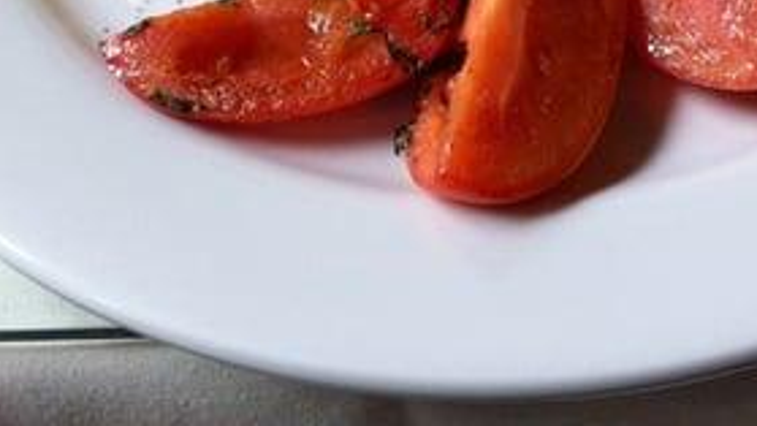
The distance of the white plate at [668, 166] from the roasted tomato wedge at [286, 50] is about 84mm.
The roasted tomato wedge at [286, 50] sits 485mm from the camera.
